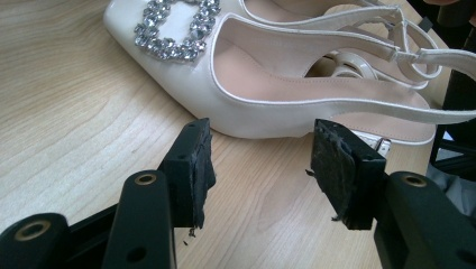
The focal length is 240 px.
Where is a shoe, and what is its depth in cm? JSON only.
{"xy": [244, 86], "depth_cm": 17.5}
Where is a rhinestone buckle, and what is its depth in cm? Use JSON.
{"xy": [163, 48], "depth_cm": 13.9}
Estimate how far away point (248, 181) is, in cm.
17.5
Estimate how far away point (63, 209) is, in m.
0.125
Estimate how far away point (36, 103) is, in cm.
13.6
